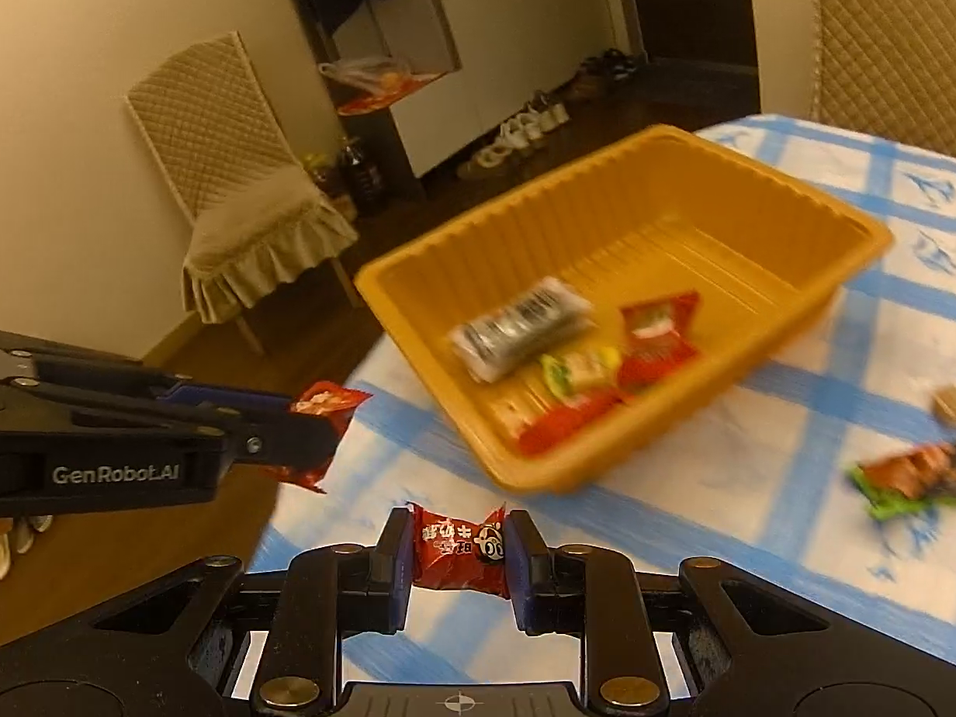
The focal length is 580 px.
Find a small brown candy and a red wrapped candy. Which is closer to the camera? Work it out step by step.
Small brown candy: at (951, 403), depth: about 22.9 cm
Red wrapped candy: at (461, 547), depth: about 13.3 cm
Depths: 13.3 < 22.9
Closer to the camera: red wrapped candy
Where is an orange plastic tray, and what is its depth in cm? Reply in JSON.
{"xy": [810, 213], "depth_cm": 29.9}
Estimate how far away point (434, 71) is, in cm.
204.8
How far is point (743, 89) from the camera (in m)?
2.228
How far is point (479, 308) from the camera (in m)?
0.394
